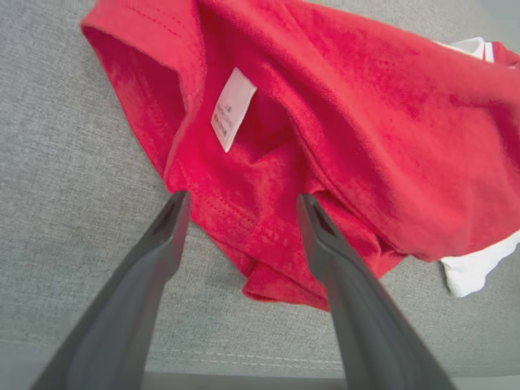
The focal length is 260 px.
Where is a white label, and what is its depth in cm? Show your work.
Pixel: (239, 90)
Endpoints: (217, 138), (245, 76)
Size in pixels = sqrt((245 - 217)^2 + (138 - 76)^2) = 68 px
True size: about 2.8 cm
Depth = focal length * true size / size in pixels = 260 * 2.8 / 68 = 10.7 cm
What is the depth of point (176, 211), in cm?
9.0
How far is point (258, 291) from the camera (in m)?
0.12
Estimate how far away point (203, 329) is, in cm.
13.5
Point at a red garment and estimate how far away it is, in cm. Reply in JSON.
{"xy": [383, 128], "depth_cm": 11.3}
